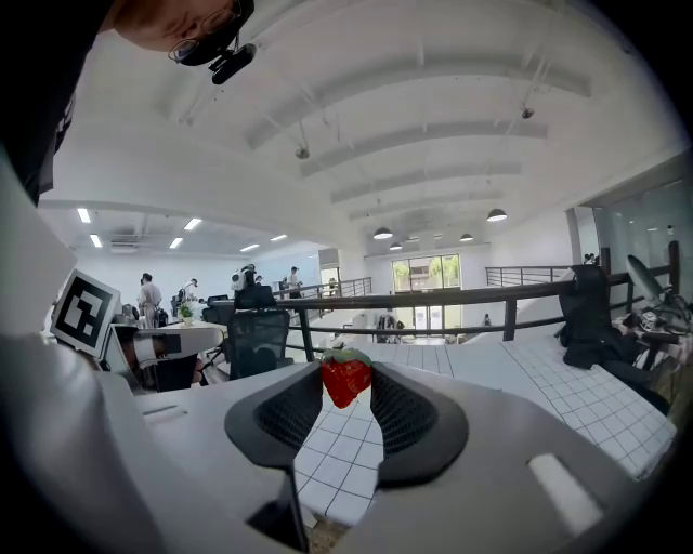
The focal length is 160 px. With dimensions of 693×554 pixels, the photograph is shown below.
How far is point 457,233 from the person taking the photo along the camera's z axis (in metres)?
5.331

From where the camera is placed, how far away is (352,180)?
3.941 meters

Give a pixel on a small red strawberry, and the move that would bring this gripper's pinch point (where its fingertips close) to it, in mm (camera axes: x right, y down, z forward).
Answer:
[344, 379], offset (6, 9, -13)

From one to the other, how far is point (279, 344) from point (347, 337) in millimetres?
4900

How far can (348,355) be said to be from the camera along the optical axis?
0.100 meters

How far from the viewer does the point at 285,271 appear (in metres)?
5.830

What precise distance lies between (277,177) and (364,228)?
4133mm

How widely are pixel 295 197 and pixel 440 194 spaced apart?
428.7 cm

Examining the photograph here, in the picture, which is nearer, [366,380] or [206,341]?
[366,380]

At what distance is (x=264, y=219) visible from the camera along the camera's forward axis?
2.693m

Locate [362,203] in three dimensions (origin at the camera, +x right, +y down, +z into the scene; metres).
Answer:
(0.494, -2.494, 5.037)

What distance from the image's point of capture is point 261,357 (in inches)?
40.78

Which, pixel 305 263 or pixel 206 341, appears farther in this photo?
pixel 305 263

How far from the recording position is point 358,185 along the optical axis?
424.6 cm

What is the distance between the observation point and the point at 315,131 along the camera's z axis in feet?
7.303

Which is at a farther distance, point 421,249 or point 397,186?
point 421,249

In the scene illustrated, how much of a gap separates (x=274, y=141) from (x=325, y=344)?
14.570 ft

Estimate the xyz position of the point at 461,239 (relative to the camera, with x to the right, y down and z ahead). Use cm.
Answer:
(424.2, -150.1, 523.2)
